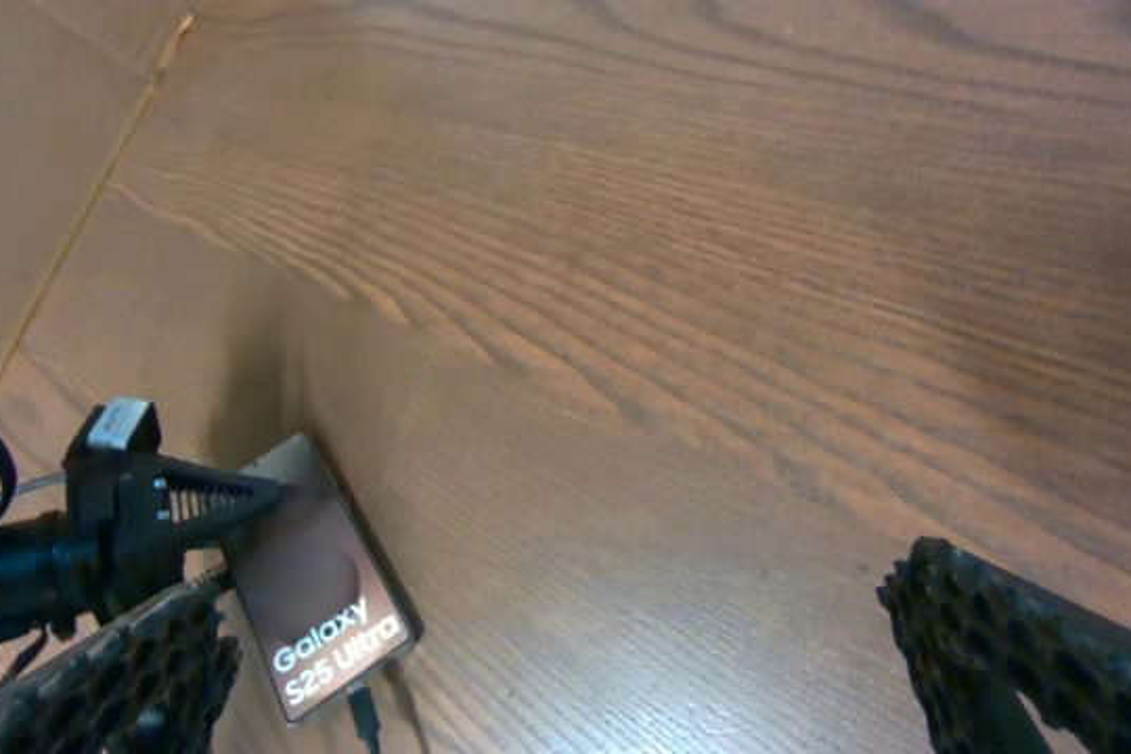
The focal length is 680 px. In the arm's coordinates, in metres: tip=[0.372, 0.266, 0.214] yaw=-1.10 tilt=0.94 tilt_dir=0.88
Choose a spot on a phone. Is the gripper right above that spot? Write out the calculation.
Phone: at (321, 604)
Going straight down, the gripper lands at: (795, 654)
Error right in the image ≈ -0.253 m
Error up in the image ≈ 0.027 m
Image right, in the arm's axes = (cos(yaw), sin(yaw)) = (cos(-1.10), sin(-1.10)) = (0.454, -0.891)
Image up, in the arm's axes = (-sin(yaw), cos(yaw)) = (0.891, 0.454)
Move = error right * image right + error up * image up = -0.253 * (0.454, -0.891) + 0.027 * (0.891, 0.454) = (-0.091, 0.238) m
Target = tip + move = (0.372, 0.266) + (-0.091, 0.238) = (0.281, 0.504) m
Distance to move = sqrt((-0.091)^2 + 0.238^2) = 0.255 m
Lined up (within 0.02 m)? 0.255 >= 0.02, so no
